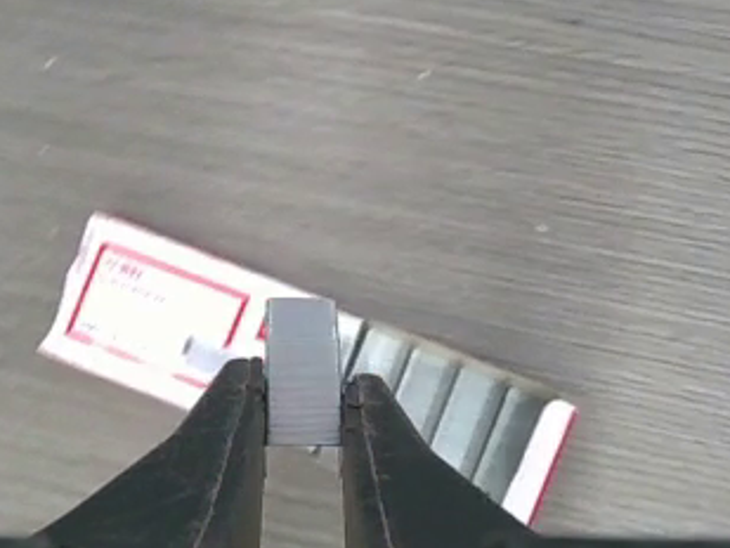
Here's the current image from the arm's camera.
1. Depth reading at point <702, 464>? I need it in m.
0.239
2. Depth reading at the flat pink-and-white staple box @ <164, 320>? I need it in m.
0.236
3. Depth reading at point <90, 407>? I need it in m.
0.245
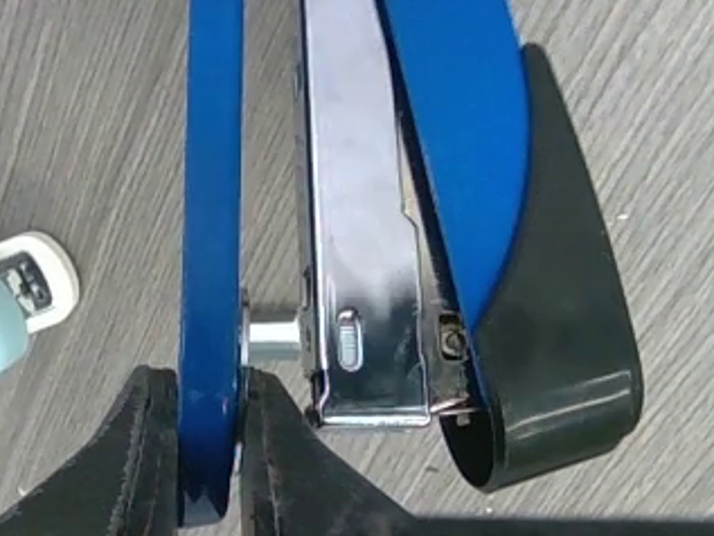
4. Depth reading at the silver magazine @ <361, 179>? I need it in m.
0.142
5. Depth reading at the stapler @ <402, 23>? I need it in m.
0.146
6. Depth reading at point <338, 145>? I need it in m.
0.143
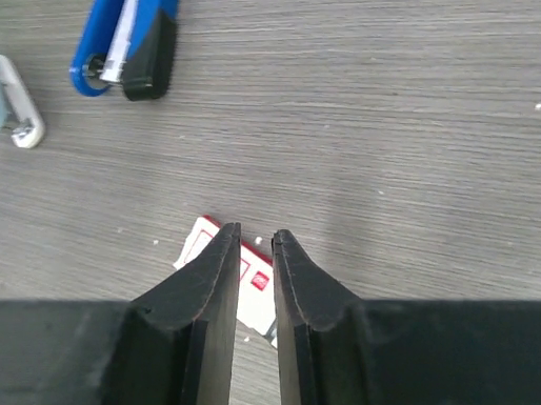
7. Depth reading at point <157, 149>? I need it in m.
0.303
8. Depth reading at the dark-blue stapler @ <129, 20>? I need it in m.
0.295
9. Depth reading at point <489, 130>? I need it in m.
0.221
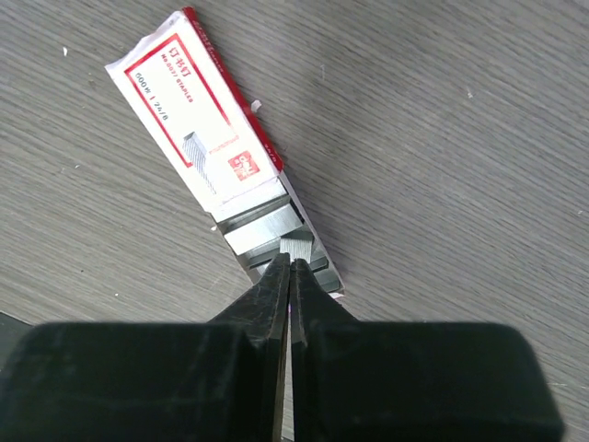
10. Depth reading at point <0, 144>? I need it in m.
0.168
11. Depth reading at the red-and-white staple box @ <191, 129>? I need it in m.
0.140
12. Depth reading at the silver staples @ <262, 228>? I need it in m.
0.159
